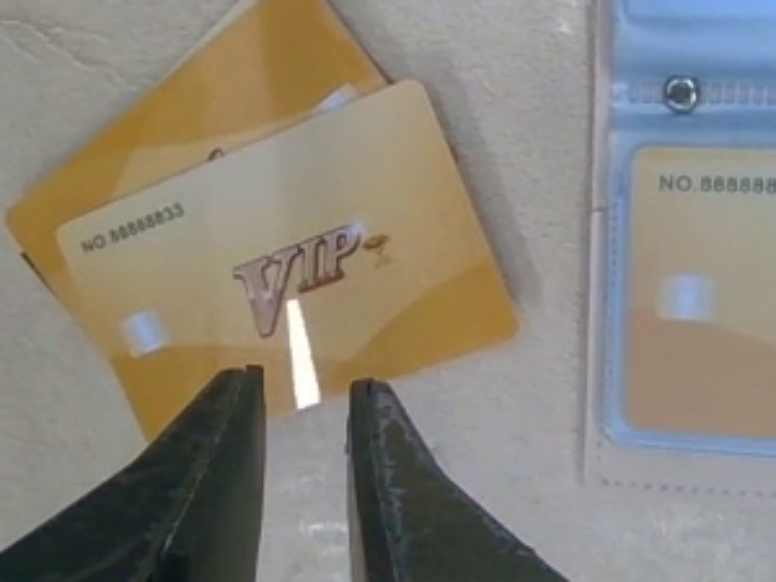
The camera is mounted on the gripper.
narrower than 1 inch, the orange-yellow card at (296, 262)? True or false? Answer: false
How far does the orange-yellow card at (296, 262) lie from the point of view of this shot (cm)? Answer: 22.3
